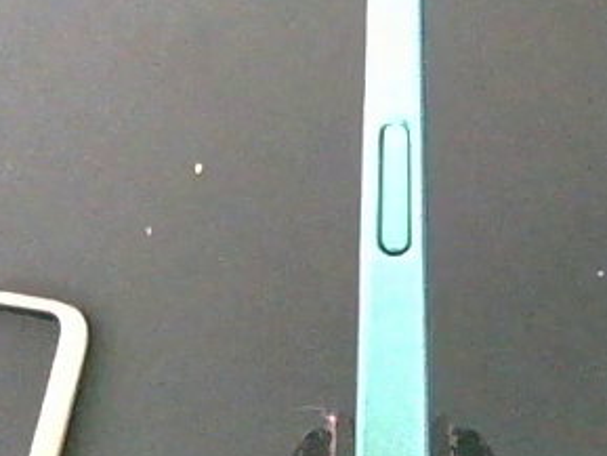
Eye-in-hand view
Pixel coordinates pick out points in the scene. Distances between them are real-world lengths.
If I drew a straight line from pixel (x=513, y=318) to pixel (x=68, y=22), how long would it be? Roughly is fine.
10 inches

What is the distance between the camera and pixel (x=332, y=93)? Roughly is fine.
12 inches

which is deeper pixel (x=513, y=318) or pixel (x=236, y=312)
pixel (x=236, y=312)

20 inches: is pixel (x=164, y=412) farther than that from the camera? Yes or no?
no

